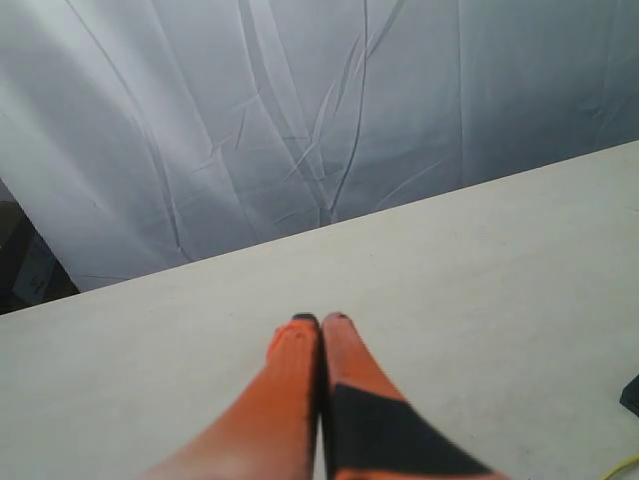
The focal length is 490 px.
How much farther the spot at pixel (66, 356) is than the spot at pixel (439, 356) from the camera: 4 inches.
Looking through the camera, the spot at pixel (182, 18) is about 26 inches away.
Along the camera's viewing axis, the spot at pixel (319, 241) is 28 inches out.
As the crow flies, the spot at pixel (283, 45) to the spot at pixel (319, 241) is 11 inches.
